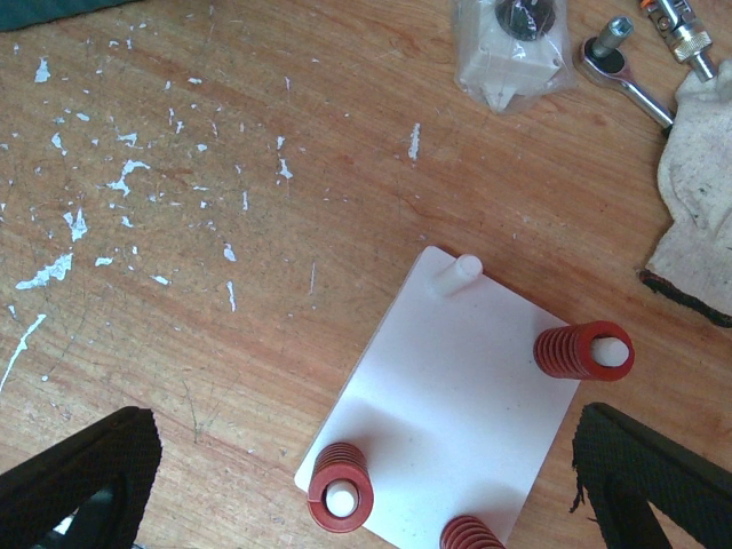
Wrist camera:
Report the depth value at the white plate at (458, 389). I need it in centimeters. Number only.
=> 25.8
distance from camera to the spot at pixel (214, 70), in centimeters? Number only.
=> 30.2
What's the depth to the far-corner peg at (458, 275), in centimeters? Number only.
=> 21.4
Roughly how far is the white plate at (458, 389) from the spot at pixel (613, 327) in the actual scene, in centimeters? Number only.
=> 8.9
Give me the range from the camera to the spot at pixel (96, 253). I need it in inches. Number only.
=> 10.8
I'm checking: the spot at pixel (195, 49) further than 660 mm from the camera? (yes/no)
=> no
